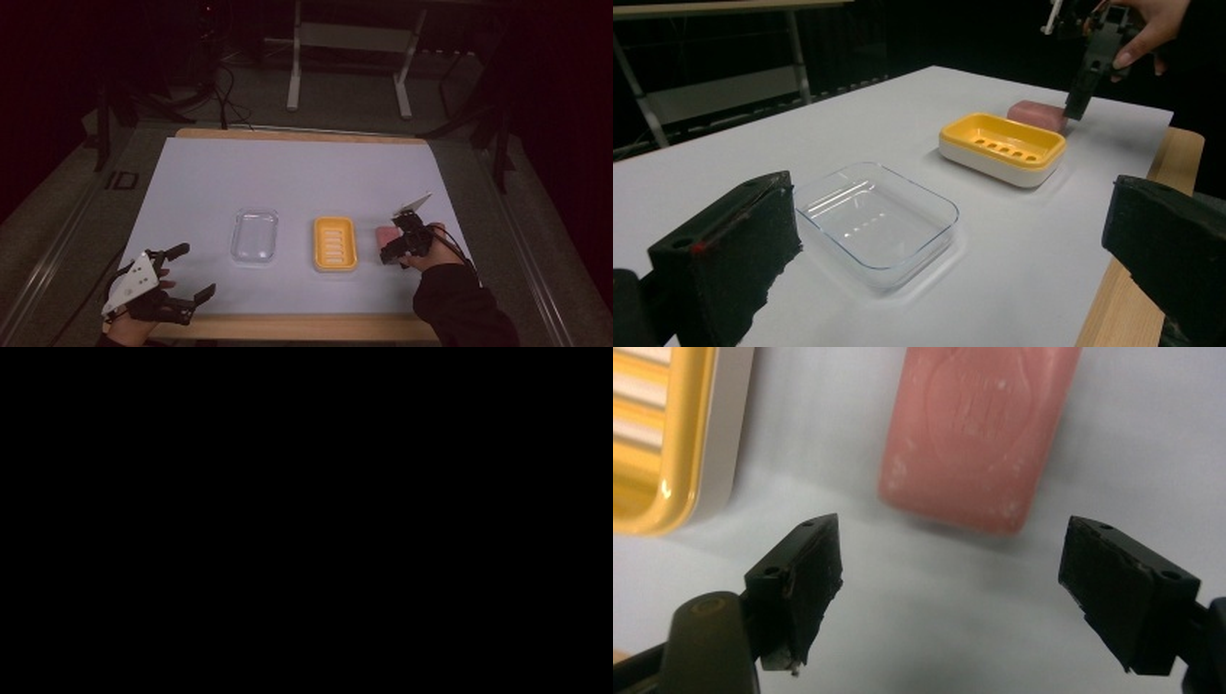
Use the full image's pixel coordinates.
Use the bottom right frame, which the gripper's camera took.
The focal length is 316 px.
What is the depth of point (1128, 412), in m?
0.12
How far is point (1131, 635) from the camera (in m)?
0.07
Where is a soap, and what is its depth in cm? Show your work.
Pixel: (979, 434)
Endpoints: (893, 407), (1049, 443)
Span in pixels = sqrt((1049 - 893)^2 + (443 - 407)^2) = 160 px
Physical span: about 5.0 cm
Depth = focal length * physical span / span in pixels = 316 * 5.0 / 160 = 9.9 cm
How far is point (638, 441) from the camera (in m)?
0.13
